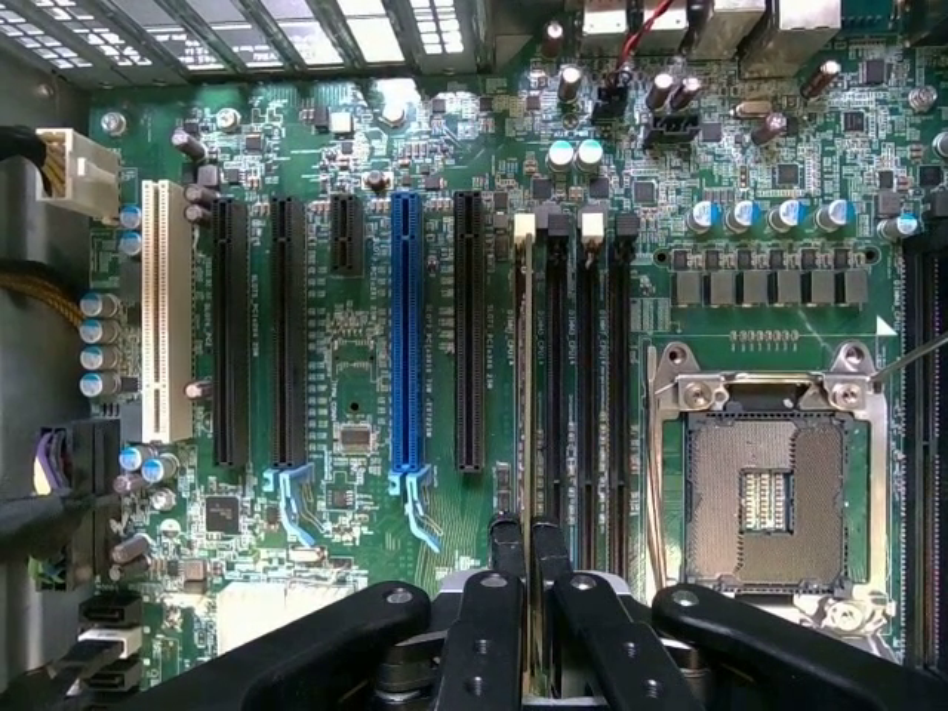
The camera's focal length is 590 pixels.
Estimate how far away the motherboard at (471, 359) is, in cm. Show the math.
Actual size ≈ 26.3 cm
Opposite edges: (117, 372), (903, 344)
Size in the image = √((903 - 117)² + (372 - 344)²) = 786 px
Depth = focal length × actual size / size in the image = 590 × 26.3 / 786 = 19.7 cm
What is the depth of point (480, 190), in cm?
19.4
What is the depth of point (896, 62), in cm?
18.5
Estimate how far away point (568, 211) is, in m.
0.192
